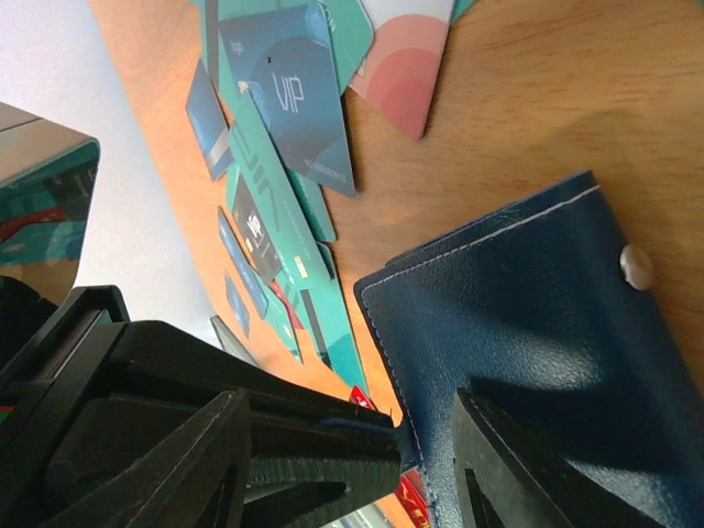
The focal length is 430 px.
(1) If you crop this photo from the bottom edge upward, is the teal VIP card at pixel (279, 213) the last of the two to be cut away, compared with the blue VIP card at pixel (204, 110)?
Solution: no
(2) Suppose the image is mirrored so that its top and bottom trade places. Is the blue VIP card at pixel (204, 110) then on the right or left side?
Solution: left
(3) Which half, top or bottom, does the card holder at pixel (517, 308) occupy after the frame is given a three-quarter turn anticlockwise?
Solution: bottom
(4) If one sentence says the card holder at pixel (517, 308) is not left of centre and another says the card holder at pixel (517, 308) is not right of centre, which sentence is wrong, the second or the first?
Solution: the second
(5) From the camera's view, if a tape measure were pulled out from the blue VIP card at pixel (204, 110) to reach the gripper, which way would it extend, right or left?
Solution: right
